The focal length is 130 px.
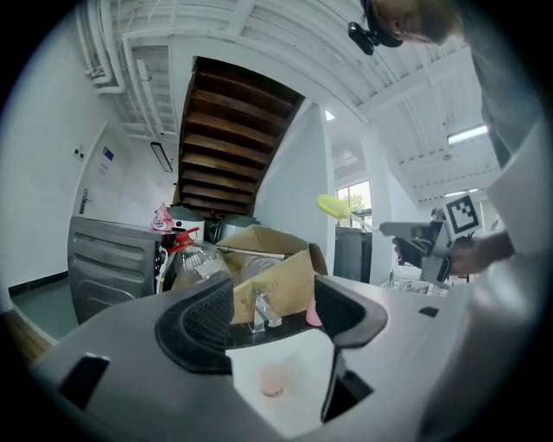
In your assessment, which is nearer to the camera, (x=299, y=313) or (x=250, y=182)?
(x=299, y=313)

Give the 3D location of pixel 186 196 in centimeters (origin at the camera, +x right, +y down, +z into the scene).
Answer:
(-151.2, -35.2, 196.3)

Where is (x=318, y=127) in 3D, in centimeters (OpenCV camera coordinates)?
(45.1, -92.4, 114.3)

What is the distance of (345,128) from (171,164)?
375.0 centimetres

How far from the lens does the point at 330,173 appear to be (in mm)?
1012

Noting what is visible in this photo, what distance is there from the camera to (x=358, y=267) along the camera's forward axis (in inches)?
47.19

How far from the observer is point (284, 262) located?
444 mm

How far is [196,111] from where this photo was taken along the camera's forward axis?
1.13m

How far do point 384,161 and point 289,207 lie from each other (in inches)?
54.32

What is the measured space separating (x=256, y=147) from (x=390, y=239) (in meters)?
2.01

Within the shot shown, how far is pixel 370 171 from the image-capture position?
4.579 ft

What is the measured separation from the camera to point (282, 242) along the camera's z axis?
0.69 metres

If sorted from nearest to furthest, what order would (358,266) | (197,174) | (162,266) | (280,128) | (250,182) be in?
(162,266), (358,266), (280,128), (197,174), (250,182)

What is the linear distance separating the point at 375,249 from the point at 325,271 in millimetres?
1196

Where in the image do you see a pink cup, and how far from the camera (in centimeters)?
[311,313], 40.8 centimeters

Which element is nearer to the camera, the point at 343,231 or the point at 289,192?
the point at 343,231

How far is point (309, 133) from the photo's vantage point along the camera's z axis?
1264mm

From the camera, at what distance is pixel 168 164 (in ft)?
7.48
